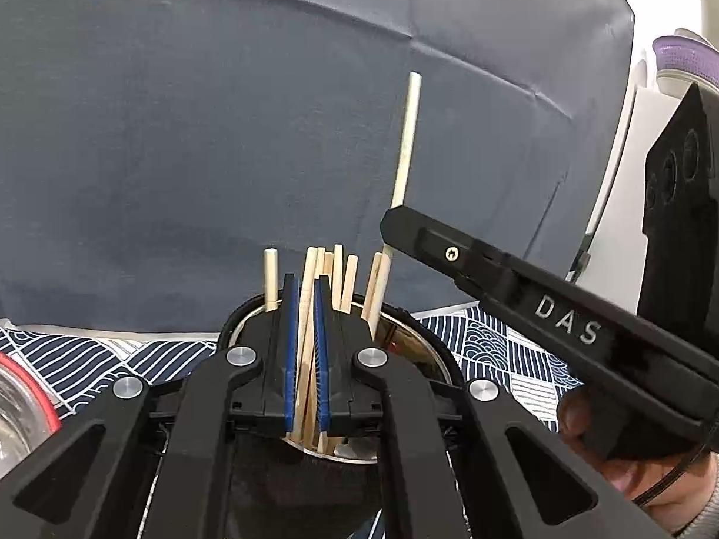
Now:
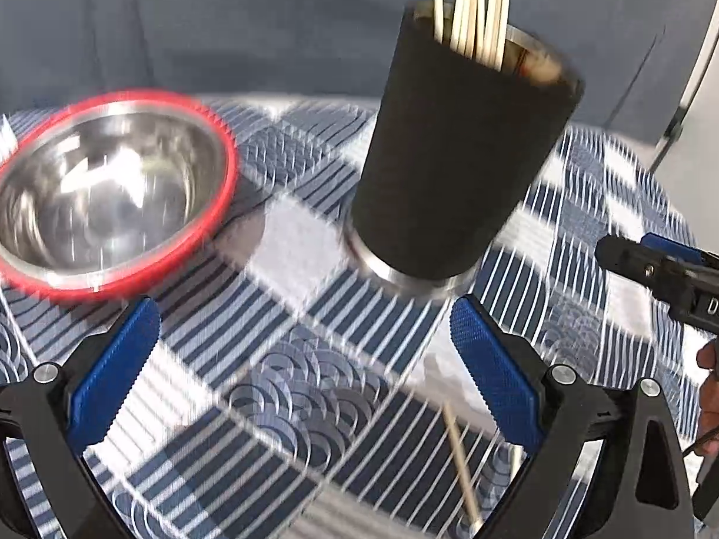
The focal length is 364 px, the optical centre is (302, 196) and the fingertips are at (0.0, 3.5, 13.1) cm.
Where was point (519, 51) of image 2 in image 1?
[389, 324]
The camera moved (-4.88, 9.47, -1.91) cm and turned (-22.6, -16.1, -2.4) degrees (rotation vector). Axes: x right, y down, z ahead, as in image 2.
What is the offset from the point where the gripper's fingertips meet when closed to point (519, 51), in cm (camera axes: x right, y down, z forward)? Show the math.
In image 1: (389, 324)
Lens distortion: too large to triangulate
Estimated depth ≈ 19.0 cm
Right of the camera ≈ 14.0 cm
Down from the camera ≈ -9.3 cm
Offset = (right, down, depth) - fingertips = (14.0, -9.3, 19.0) - (0.0, 3.5, 13.1) = (14.0, -12.8, 5.9) cm
Would the fingertips close on that exact spot? no
